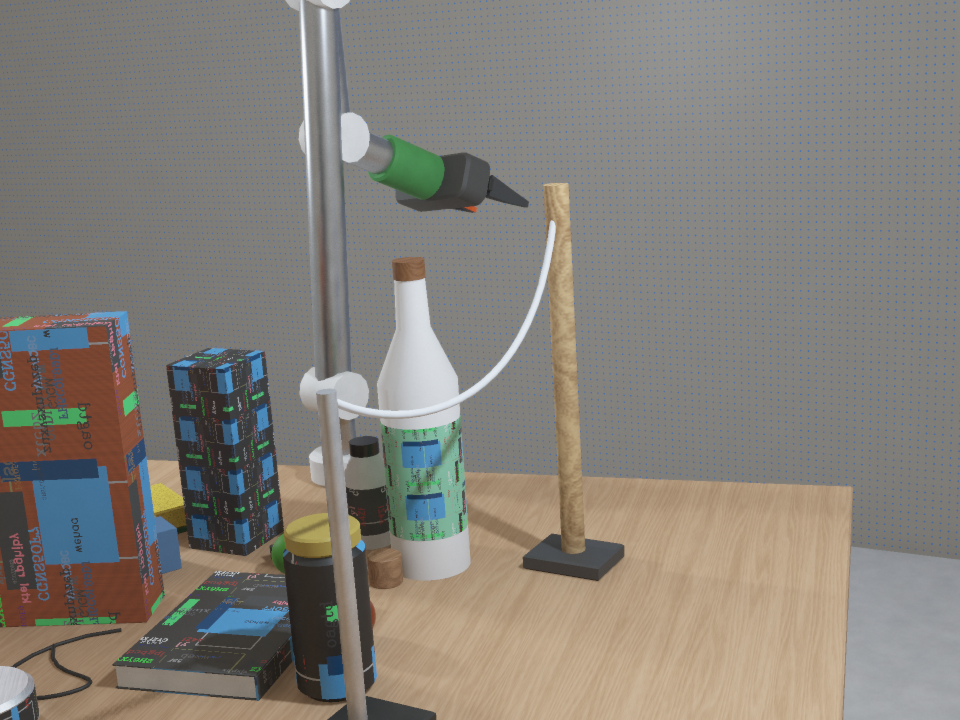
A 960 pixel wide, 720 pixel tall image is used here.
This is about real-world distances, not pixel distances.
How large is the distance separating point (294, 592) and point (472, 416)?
285.1 centimetres

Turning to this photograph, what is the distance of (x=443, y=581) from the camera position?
123.3 cm

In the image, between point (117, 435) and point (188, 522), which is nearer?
point (117, 435)

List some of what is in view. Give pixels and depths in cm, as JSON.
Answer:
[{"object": "cylinder", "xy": [385, 568], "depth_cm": 121.8}, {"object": "box", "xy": [226, 450], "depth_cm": 129.8}]

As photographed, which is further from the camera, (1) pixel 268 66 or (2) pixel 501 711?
(1) pixel 268 66

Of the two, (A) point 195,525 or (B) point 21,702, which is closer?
(B) point 21,702

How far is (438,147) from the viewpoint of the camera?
3.679 meters

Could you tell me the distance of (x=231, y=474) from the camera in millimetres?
1303

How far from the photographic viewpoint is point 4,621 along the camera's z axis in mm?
1194

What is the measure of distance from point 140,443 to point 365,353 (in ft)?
9.131

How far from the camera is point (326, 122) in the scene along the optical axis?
4.673ft

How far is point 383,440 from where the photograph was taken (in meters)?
1.228

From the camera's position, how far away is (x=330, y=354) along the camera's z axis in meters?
1.476

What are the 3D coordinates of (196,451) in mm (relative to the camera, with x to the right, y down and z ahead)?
(-285, 92, 1315)

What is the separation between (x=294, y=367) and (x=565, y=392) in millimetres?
2985

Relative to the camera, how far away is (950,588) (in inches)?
123.72

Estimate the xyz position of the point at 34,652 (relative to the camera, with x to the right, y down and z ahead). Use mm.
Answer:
(-386, 254, 1134)

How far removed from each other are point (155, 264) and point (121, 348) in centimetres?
321.3
